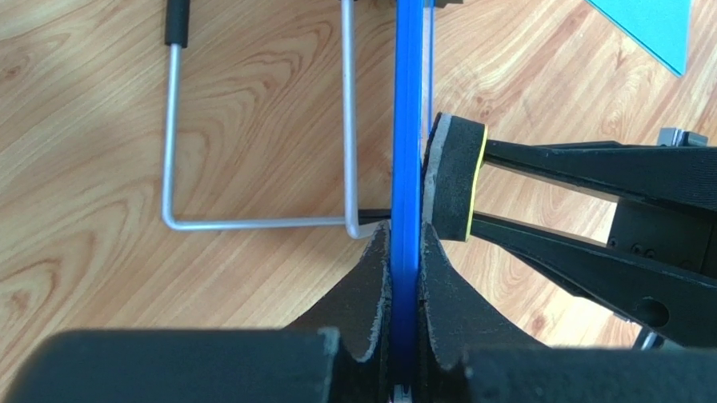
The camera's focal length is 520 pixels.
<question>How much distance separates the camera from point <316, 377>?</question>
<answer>36mm.</answer>
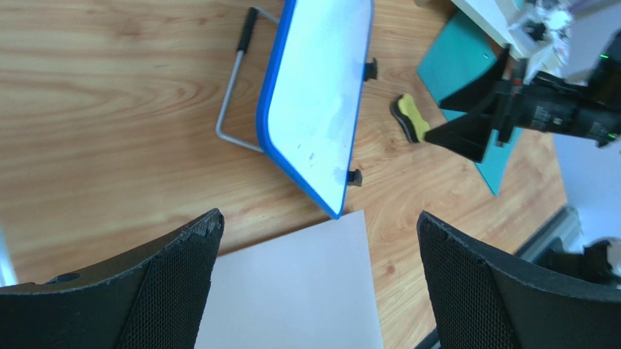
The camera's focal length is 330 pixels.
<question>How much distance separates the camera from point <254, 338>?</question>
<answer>304mm.</answer>
